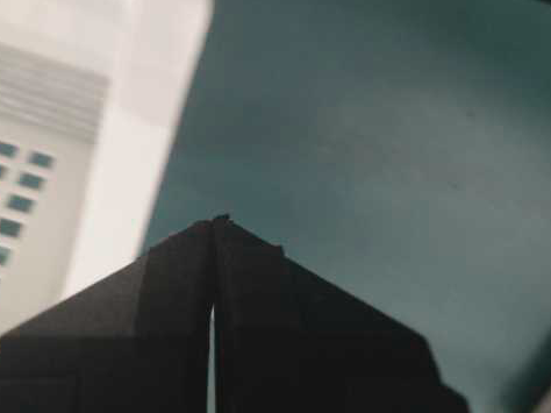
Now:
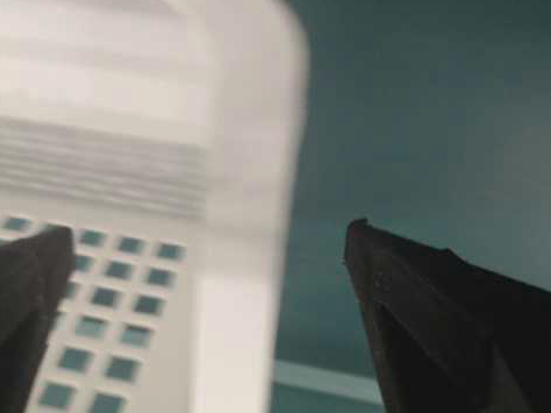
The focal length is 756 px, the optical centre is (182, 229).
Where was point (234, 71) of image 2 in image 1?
[153, 9]
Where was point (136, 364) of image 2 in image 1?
[8, 252]
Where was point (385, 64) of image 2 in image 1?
[252, 25]
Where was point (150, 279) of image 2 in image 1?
[23, 182]
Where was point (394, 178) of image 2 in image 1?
[244, 124]
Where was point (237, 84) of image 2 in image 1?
[154, 20]
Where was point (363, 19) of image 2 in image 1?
out of view
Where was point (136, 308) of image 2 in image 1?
[10, 205]
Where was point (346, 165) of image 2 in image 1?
[207, 107]
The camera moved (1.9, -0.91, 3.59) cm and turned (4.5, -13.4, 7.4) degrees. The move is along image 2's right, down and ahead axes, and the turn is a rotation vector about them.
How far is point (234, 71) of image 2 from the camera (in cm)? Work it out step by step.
Match in image 1: (153, 9)
Lens distortion: small
With the camera's turn undone = (153, 9) rotated by (-4.5, 13.4, -7.4) degrees = (306, 64)
Parallax in x = 306 - 234 = 72 px
Pixels from centre = 306 - 182 = 124 px
Depth = (focal length · move right - pixels from centre · move ahead) / parallax = (756 · 1.9 - 124 · 3.59) / 72 = (1436.4 - 445.16) / 72 = 991.24 / 72 = 13.8 cm
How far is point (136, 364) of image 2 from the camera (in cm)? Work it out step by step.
Match in image 1: (8, 252)
Lens distortion: small
With the camera's turn undone = (8, 252) rotated by (-4.5, 13.4, -7.4) degrees = (195, 321)
Parallax in x = 195 - 136 = 59 px
Pixels from centre = 195 - 182 = 13 px
Depth = (focal length · move right - pixels from centre · move ahead) / parallax = (756 · 1.9 - 13 · 3.59) / 59 = (1436.4 - 46.67) / 59 = 1389.73 / 59 = 23.6 cm
